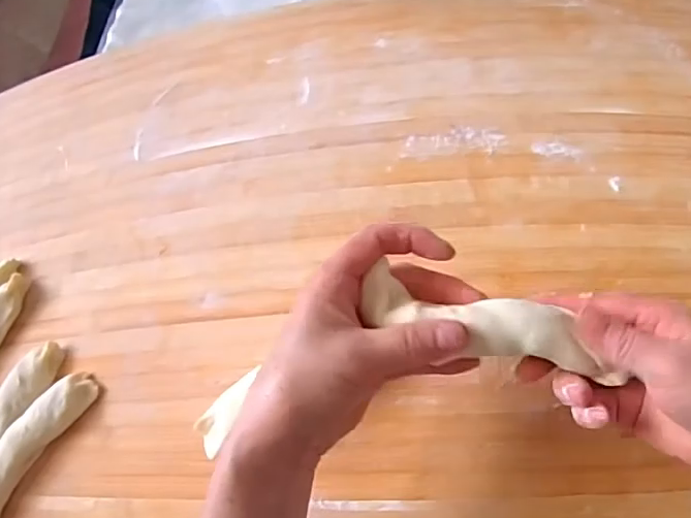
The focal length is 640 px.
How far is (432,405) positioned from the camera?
0.41 m

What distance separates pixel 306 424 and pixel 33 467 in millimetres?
318

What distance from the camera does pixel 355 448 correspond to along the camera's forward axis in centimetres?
41.1

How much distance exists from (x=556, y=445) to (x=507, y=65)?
29.5 cm

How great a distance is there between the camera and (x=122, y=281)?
20.04 inches

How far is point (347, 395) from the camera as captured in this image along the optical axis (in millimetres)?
309

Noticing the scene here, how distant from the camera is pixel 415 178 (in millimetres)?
465

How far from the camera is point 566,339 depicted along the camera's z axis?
31.0 cm

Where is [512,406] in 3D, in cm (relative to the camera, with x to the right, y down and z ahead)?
(10.8, 9.5, 39.3)

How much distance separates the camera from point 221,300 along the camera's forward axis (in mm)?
470

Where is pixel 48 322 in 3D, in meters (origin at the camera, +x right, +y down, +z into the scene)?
(-0.267, 0.039, 0.524)

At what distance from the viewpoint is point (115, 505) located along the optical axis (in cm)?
44.4

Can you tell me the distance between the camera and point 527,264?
1.393ft

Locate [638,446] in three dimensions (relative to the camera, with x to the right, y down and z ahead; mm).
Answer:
(189, 117, 366)
